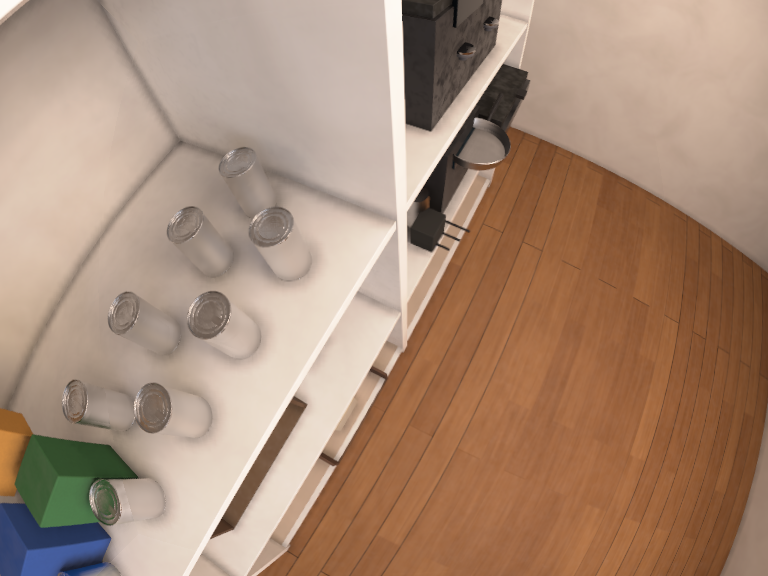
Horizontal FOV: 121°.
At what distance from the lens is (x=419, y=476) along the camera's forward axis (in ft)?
5.479

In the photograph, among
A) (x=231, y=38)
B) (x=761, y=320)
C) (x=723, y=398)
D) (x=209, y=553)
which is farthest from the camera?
(x=761, y=320)

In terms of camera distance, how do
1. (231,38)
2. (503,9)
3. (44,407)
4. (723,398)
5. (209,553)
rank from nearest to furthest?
(231,38)
(44,407)
(209,553)
(503,9)
(723,398)

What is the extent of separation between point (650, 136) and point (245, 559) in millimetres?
3285

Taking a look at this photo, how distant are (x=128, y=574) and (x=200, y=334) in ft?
2.096

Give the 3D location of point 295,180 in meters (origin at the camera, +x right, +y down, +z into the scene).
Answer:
(-0.226, -0.274, 0.882)

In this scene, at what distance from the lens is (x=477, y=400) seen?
1.810 meters

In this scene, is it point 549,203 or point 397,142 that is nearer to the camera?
point 397,142

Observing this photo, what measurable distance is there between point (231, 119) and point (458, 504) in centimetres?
187.6

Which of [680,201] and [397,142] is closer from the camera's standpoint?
[397,142]

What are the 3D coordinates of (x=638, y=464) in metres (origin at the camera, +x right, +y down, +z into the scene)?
(1.465, 1.016, 1.560)

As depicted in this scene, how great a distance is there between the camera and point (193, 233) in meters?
0.653

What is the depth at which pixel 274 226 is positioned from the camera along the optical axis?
656 millimetres

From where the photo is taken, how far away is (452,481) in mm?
1647

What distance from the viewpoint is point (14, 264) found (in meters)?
0.614

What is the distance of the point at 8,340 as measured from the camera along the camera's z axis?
641mm

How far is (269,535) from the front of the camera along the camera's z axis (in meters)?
1.044

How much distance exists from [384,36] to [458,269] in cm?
179.1

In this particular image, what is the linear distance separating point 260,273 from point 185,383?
0.981 ft

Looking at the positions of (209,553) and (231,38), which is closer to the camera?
(231,38)

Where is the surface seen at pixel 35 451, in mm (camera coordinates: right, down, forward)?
(-640, 300, 397)

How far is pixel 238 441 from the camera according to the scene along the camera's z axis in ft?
2.083

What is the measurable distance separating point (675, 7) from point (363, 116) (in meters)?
2.150
